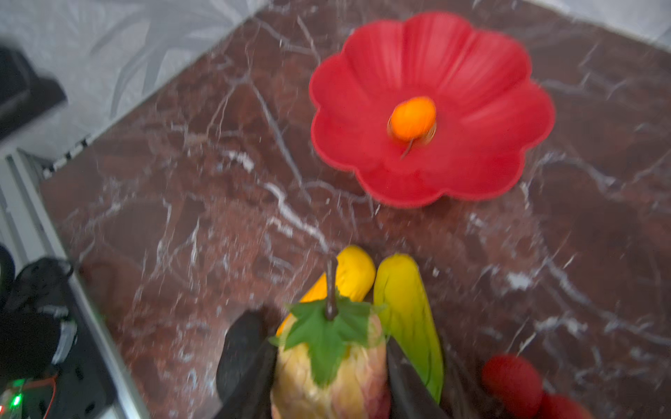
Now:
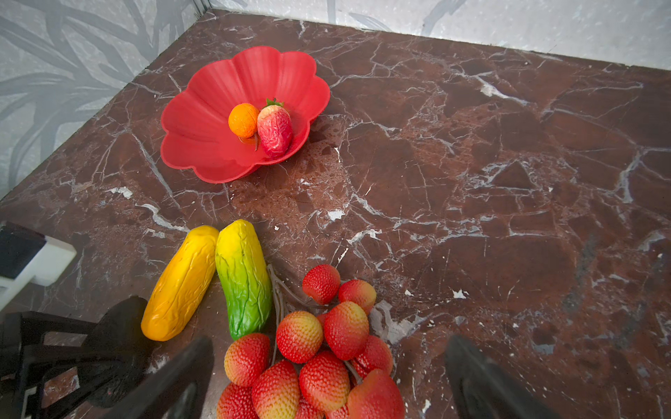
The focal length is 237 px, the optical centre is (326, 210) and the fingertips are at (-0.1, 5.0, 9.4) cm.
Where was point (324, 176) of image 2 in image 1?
[504, 220]
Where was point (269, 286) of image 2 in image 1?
[442, 364]
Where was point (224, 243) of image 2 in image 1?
[395, 289]
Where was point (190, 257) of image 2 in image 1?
[349, 293]
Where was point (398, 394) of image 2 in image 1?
out of view
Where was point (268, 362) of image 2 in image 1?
out of view
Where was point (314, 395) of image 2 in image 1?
out of view
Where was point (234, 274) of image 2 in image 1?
[412, 341]
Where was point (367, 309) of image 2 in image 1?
out of view
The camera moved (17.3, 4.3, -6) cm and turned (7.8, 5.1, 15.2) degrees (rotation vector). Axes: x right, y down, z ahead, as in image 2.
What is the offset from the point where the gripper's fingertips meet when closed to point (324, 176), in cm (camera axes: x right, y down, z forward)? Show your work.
Match in image 1: (504, 220)
Lens distortion: small
With the camera's turn undone = (504, 220) rotated by (-7.8, -5.1, -15.2) degrees = (474, 209)
Shift in x = 474 - 324 = 150 px
Pixels from centre = 474 - 326 = 148 px
Depth = (focal length * move right - pixels from centre * move ahead) / shift = (237 * 17.3 - 148 * (-6)) / 150 = (4100.1 - (-888)) / 150 = 4988.1 / 150 = 33.3 cm
Right of the camera ≈ -0.4 cm
Down from the camera ≈ -4.5 cm
Offset = (right, down, depth) - fingertips = (-0.4, -4.5, 33.3) - (-0.1, 5.0, 9.4) = (-0.3, -9.5, 23.9) cm
Would the fingertips close on that exact spot? no
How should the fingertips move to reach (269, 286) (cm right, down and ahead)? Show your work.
Match in image 1: (442, 364)
Lens distortion: small
With the camera's turn undone = (442, 364) rotated by (-7.8, -5.1, -15.2) degrees = (468, 369)
Shift in x = 468 - 269 = 199 px
Pixels from centre = 468 - 326 = 142 px
Depth = (focal length * move right - pixels from centre * move ahead) / shift = (237 * 17.3 - 142 * (-6)) / 199 = (4100.1 - (-852)) / 199 = 4952.1 / 199 = 24.9 cm
Right of the camera ≈ -6.0 cm
Down from the camera ≈ 7.5 cm
Offset = (right, down, depth) - fingertips = (-6.0, 7.5, 24.9) - (-0.1, 5.0, 9.4) = (-5.9, 2.5, 15.5) cm
Would the fingertips close on that exact spot? no
